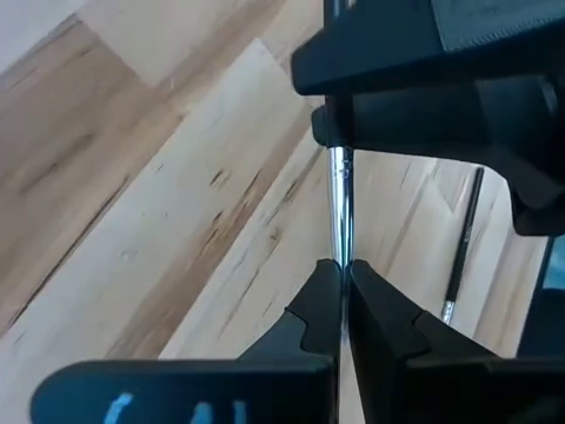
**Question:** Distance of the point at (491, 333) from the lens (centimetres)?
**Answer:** 31 centimetres

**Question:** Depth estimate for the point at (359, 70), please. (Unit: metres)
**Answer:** 0.08 metres

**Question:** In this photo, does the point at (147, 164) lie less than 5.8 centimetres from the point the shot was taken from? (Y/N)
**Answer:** N

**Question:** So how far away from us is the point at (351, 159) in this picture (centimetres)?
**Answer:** 11 centimetres

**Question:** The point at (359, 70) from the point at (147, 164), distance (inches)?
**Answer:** 3 inches

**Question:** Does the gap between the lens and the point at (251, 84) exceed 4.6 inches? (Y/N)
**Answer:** Y

